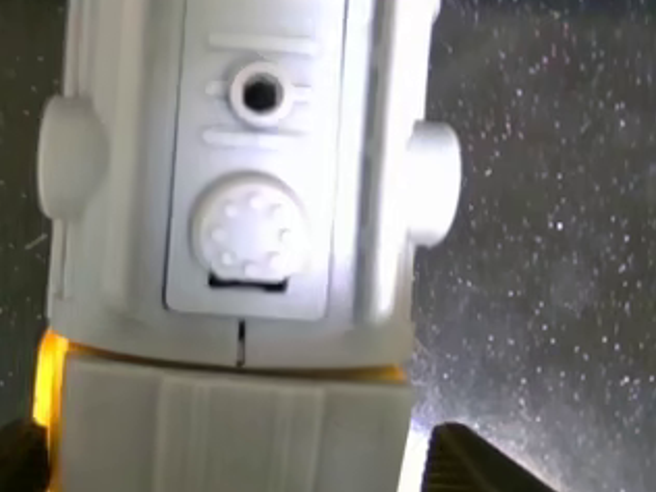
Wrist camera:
(1) distance from camera to pixel (1, 486)?
Solution: 7.4 cm.
(2) Checking: how far is pixel (526, 225) from my camera right now?
Solution: 15.7 cm.
(3) Kindly provide the distance between pixel (509, 167) and pixel (576, 148).
Solution: 1.5 cm.
(4) dist pixel (451, 256) to pixel (1, 486)?
Solution: 10.5 cm.
(5) pixel (312, 439) further from lens than pixel (509, 167)
Solution: No.
(6) Depth estimate for pixel (576, 148), please.
Solution: 15.9 cm.
(7) Ranking pixel (451, 256) and pixel (214, 387) by distance from the camera, which comes out farther?
Solution: Pixel (451, 256).
